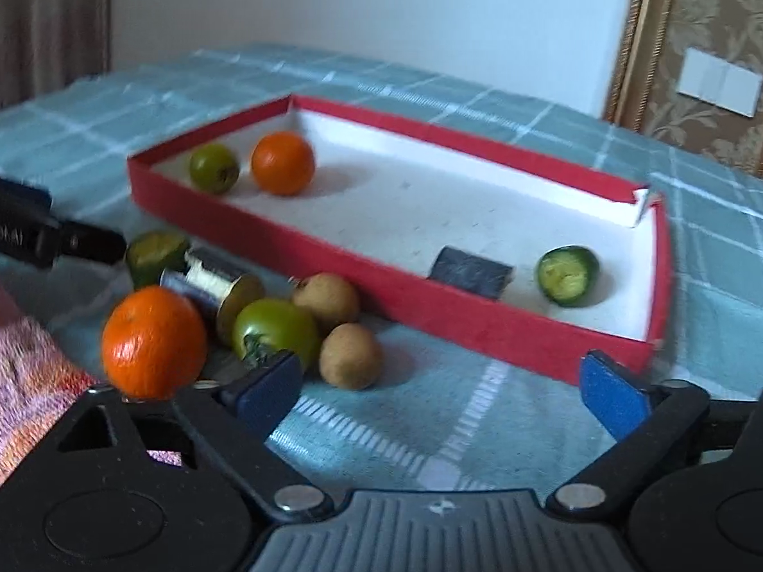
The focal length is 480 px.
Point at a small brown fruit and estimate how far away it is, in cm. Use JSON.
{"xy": [350, 354], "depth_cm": 17.4}
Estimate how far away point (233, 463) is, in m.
0.062
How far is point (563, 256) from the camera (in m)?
0.246
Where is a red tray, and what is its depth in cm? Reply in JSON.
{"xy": [400, 189], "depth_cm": 33.8}
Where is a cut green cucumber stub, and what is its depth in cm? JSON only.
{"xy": [568, 273], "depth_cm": 24.3}
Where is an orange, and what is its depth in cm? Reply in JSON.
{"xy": [154, 334], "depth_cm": 14.4}
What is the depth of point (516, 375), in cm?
20.4
